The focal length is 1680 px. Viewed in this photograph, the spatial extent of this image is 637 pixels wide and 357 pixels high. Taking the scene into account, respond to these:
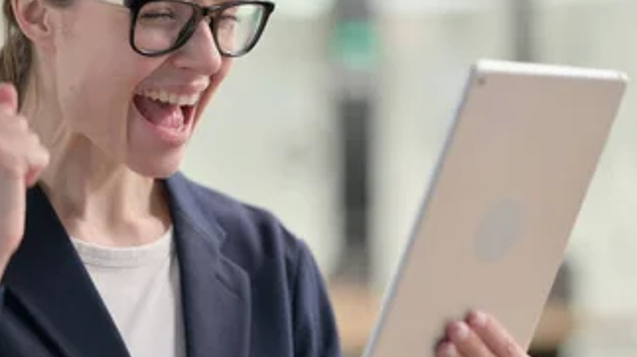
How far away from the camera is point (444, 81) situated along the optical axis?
33.1 feet

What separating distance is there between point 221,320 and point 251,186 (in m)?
7.91

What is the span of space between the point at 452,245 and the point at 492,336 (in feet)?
0.39

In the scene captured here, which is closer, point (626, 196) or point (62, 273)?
point (62, 273)

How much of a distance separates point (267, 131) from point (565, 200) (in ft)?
26.3

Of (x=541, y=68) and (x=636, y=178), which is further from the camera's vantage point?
(x=636, y=178)

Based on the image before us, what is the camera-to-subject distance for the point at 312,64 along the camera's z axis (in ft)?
32.2

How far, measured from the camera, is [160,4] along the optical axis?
1.72 metres

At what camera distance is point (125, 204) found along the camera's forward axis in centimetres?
189

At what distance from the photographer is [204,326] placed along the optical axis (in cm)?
183

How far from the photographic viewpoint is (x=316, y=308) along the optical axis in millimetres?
2005

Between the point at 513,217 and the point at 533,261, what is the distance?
69 millimetres

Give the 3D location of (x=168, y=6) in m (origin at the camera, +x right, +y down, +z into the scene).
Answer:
(-0.16, -0.18, 1.73)

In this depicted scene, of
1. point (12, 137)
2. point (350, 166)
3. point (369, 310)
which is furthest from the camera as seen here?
point (350, 166)

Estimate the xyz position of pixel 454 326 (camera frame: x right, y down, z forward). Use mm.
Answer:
(139, 151, 1719)

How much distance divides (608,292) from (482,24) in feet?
6.07

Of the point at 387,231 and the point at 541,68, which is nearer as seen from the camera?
the point at 541,68

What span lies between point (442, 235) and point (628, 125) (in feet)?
29.5

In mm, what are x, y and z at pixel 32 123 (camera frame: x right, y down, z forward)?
(-321, -62, 1872)

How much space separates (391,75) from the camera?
1002cm

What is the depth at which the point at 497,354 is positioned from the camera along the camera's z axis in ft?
5.66

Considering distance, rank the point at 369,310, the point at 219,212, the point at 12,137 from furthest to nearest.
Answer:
the point at 369,310 → the point at 219,212 → the point at 12,137

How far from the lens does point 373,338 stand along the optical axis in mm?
1665
